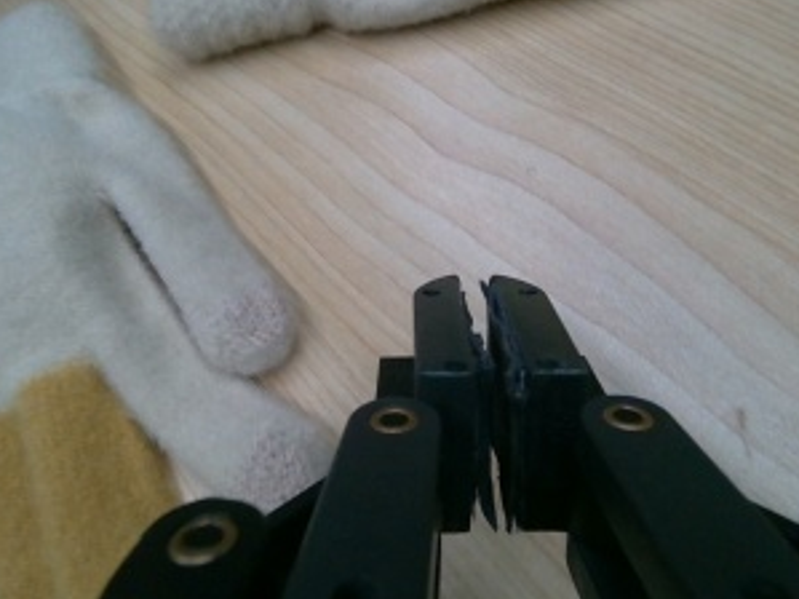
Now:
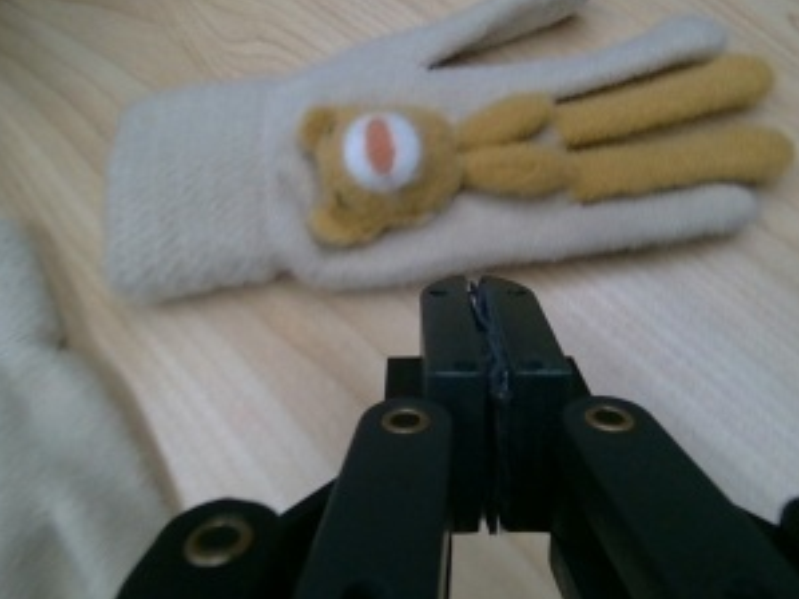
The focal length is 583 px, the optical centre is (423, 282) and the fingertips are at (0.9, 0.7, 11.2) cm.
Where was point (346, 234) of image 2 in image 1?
out of view
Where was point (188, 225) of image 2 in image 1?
out of view
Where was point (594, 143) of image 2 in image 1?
out of view
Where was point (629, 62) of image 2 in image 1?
out of view
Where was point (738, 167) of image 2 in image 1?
out of view
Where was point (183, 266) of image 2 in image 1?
[225, 6]
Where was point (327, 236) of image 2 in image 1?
out of view
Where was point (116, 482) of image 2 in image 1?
[167, 178]
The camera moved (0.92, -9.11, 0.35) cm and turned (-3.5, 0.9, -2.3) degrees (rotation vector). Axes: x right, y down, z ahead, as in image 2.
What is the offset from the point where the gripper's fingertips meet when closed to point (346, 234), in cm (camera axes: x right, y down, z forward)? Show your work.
Same point in image 1: out of view, so can't triangulate
Estimated depth ~ 16.2 cm
Right of the camera = (x - centre x) * depth / focal length = (346 - 423) * 16.2 / 583 = -2.1 cm
Down from the camera = (y - centre y) * depth / focal length = (234 - 282) * 16.2 / 583 = -1.3 cm
From the fingertips = (right, down, depth) - fingertips = (-2.1, -1.3, 16.2) - (0.9, 0.7, 11.2) = (-3.0, -2.0, 5.0) cm
Between the fingers? no
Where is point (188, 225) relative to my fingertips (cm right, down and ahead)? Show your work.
Same point in image 1: out of view, so can't triangulate
Estimated depth ~ 16.6 cm
Right of the camera = (x - centre x) * depth / focal length = (188 - 423) * 16.6 / 583 = -6.7 cm
Down from the camera = (y - centre y) * depth / focal length = (225 - 282) * 16.6 / 583 = -1.6 cm
From the fingertips = (right, down, depth) - fingertips = (-6.7, -1.6, 16.6) - (0.9, 0.7, 11.2) = (-7.6, -2.3, 5.4) cm
Between the fingers? no
